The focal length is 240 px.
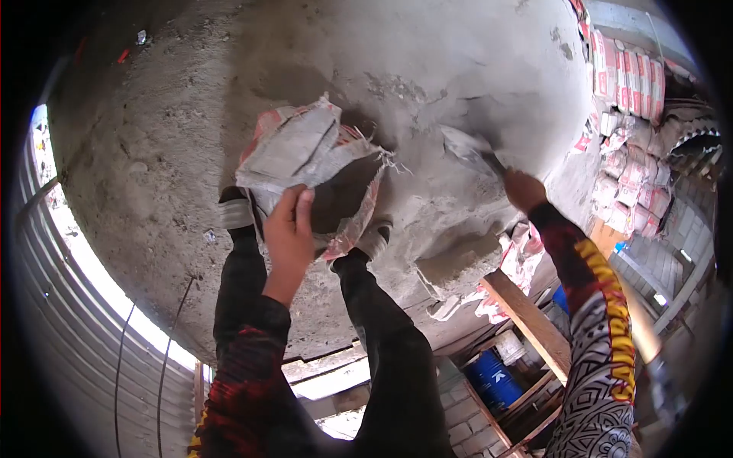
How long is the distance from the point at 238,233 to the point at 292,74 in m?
0.476

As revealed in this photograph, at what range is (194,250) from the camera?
640 millimetres

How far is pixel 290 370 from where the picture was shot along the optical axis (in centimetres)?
115.9

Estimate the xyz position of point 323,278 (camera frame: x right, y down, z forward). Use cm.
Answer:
(-20.0, 19.1, 89.8)

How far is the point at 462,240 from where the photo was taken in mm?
969

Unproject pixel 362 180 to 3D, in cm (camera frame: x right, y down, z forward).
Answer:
(-3.1, -13.2, 62.2)

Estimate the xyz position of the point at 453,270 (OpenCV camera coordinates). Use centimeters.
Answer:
(31.1, 16.2, 87.6)

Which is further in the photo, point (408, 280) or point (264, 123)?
point (408, 280)

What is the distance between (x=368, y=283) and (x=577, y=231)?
587 millimetres

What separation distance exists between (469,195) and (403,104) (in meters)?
0.459

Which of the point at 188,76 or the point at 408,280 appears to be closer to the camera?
the point at 188,76

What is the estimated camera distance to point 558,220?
28.3 cm

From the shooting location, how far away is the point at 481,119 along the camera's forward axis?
521 mm

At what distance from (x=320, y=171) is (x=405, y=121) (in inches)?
12.50

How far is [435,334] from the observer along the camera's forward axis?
1.502 m

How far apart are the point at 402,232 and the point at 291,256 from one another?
647 mm

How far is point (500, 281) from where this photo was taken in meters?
0.899

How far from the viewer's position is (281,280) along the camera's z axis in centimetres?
29.6

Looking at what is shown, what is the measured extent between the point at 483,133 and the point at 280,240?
0.572 meters

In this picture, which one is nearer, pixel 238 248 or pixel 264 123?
pixel 264 123

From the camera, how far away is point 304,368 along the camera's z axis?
1200 mm
